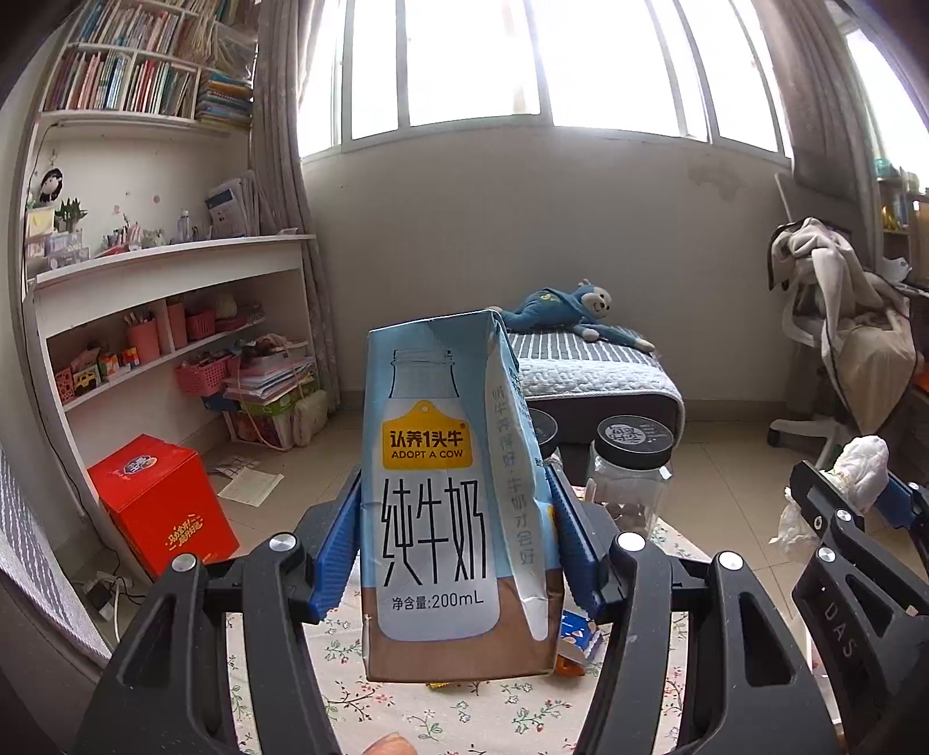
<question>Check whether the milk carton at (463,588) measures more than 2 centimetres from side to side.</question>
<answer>Yes</answer>
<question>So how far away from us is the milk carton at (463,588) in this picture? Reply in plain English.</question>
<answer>Looking through the camera, the milk carton at (463,588) is about 8.3 centimetres away.</answer>
